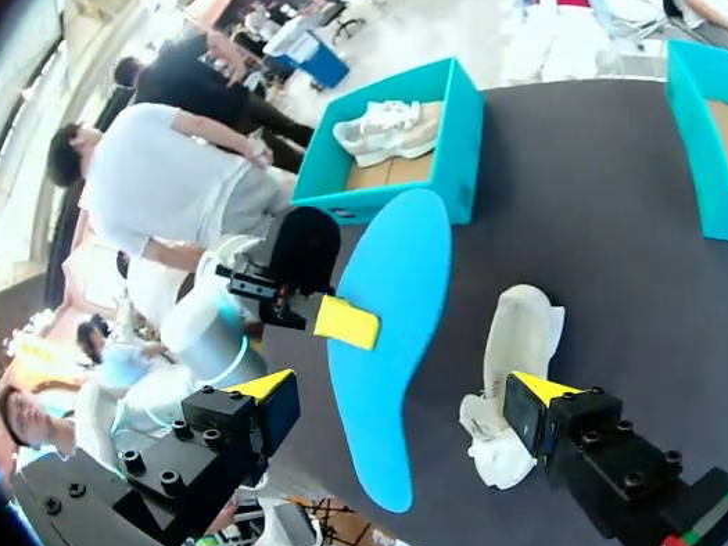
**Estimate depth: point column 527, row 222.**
0.408 m

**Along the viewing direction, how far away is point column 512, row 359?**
0.312 m

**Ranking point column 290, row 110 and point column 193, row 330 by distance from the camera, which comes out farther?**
Point column 290, row 110

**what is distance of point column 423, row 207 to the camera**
0.184 m

